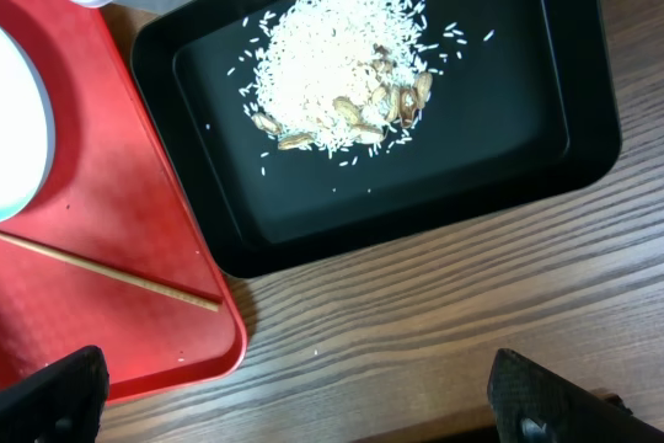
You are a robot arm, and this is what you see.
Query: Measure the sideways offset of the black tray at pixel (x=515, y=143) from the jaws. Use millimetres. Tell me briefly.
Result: Roughly 148 millimeters right.
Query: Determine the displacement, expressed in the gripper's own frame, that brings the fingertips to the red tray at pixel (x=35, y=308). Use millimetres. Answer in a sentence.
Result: It's 263 millimeters left, 172 millimeters down and 248 millimeters forward in the gripper's frame.
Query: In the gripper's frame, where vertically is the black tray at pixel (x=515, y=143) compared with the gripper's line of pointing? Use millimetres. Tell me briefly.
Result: Shift 7 millimeters up to line up.
